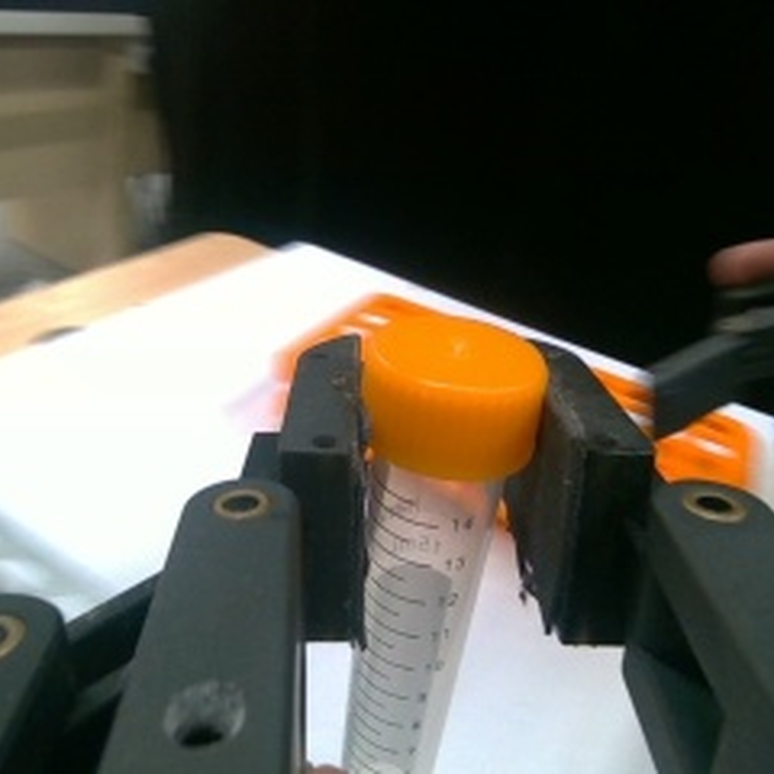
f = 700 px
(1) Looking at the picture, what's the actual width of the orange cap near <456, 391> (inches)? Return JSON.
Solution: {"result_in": 0.9}
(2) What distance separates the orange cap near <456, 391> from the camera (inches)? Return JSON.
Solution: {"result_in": 3.5}
